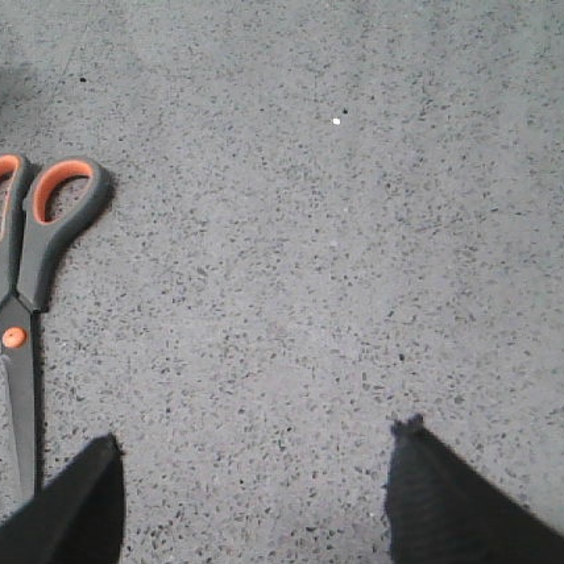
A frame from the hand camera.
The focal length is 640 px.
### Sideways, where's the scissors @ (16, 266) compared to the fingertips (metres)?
0.12 metres left

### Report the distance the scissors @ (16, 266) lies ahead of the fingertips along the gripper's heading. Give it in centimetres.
About 20 centimetres

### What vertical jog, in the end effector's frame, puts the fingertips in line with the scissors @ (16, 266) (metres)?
0.02 metres down

